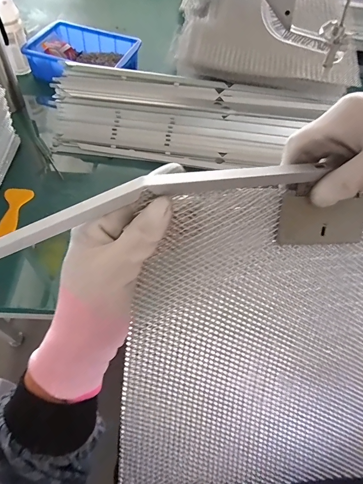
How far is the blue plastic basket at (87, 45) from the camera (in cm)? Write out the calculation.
Edge pixels: (27, 58), (140, 39)
Actual size ≈ 28.6 cm
Apparent size = √((140 - 27)² + (58 - 39)²) = 115 px
Focal length ≈ 300 px
Depth = focal length × actual size / apparent size = 300 × 28.6 / 115 = 74.6 cm
